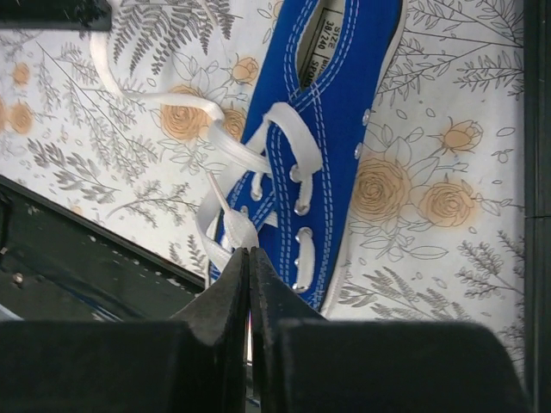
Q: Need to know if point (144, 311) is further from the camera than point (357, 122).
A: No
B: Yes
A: B
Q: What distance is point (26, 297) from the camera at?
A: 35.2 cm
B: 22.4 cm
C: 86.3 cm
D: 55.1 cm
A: A
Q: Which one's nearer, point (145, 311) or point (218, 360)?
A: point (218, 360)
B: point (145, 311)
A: A
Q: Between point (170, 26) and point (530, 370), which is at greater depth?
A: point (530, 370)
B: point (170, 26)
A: B
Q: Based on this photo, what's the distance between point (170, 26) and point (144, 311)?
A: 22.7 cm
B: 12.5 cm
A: A
